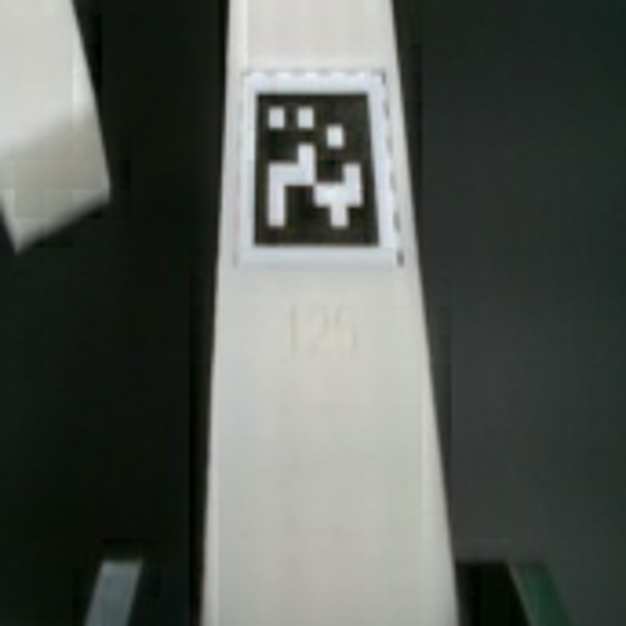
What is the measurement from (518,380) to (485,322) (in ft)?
0.049

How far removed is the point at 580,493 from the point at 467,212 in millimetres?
63

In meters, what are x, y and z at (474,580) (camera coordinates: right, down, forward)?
(0.024, 0.022, 0.086)

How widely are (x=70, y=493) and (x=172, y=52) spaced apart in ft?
0.303

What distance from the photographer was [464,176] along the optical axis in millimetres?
211

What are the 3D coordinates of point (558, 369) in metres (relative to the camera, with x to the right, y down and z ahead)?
(0.083, 0.011, 0.199)

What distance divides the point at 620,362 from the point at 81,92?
0.596 feet

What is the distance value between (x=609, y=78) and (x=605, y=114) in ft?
0.035

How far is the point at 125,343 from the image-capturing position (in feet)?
0.574

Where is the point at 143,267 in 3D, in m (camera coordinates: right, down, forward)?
(-0.054, -0.008, 0.182)

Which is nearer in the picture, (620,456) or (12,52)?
(12,52)

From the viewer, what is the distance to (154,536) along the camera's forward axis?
0.538 ft

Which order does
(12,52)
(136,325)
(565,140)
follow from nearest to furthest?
(12,52) < (136,325) < (565,140)

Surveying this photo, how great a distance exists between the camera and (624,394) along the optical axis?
20.1 centimetres

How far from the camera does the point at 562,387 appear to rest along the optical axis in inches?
7.80

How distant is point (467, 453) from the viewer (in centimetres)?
18.7

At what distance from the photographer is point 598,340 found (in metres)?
0.205

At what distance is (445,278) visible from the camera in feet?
0.658

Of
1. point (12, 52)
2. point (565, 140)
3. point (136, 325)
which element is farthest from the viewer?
point (565, 140)

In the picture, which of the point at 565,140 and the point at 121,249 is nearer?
the point at 121,249

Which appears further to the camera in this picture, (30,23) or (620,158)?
(620,158)

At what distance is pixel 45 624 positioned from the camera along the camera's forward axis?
154mm

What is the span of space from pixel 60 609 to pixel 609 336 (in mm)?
184
